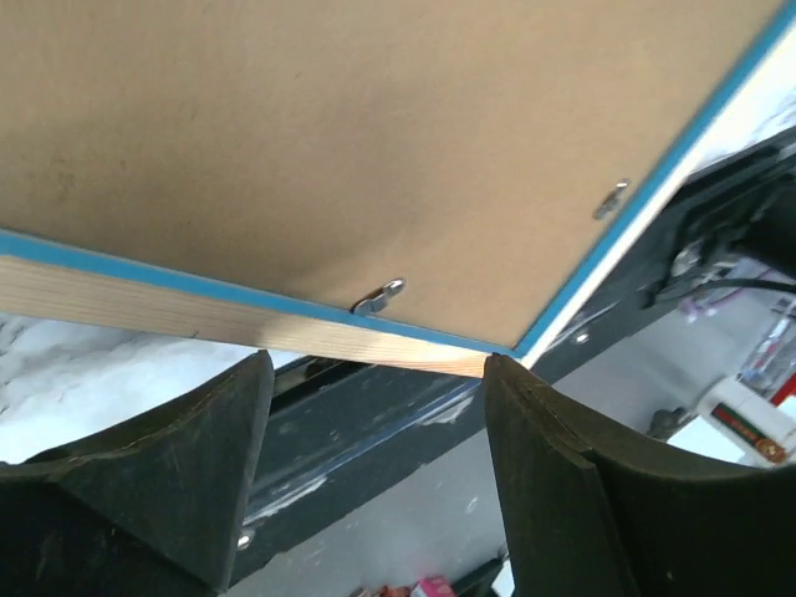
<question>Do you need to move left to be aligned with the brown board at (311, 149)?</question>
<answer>yes</answer>
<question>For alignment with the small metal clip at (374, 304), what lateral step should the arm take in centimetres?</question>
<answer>0.4 centimeters to the left</answer>
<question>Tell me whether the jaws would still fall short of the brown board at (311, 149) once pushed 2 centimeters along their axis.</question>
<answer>yes</answer>
